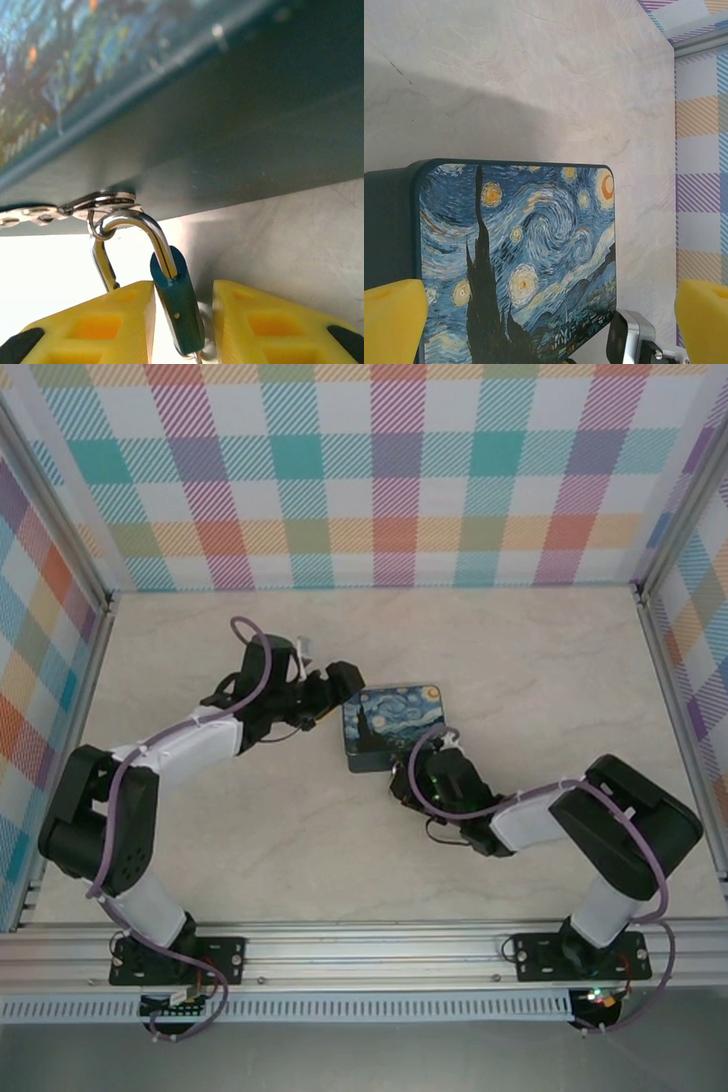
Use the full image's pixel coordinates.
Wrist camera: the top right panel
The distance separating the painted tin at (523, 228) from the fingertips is 74 mm.
